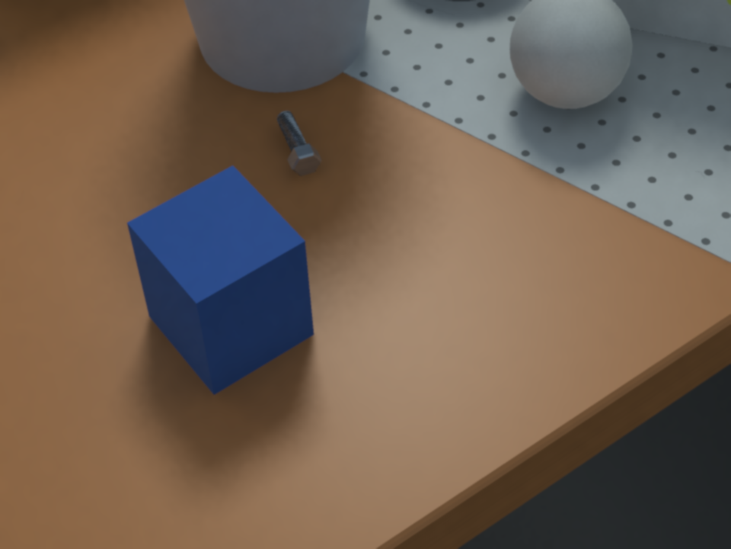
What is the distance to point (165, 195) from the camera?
0.496 meters

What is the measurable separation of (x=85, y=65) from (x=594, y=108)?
0.183 meters

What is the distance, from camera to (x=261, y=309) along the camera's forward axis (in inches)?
16.97

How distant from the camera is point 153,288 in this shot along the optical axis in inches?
17.38

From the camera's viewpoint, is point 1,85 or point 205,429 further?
point 1,85

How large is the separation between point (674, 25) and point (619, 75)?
0.165ft

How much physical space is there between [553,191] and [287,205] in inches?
3.49

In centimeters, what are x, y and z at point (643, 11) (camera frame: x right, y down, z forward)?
(10.0, -9.4, 53.1)

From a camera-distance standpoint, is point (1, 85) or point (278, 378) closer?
point (278, 378)

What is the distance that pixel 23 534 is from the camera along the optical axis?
416 millimetres

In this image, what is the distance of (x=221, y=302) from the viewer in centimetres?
41.6

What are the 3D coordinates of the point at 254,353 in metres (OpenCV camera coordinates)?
(-0.033, 0.024, 0.443)

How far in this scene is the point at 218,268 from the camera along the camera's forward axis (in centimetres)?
41.7

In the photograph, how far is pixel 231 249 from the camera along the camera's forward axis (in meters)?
0.421

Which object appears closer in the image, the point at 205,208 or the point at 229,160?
the point at 205,208

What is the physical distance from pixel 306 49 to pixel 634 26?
0.402ft

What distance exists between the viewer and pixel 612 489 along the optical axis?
1.507m
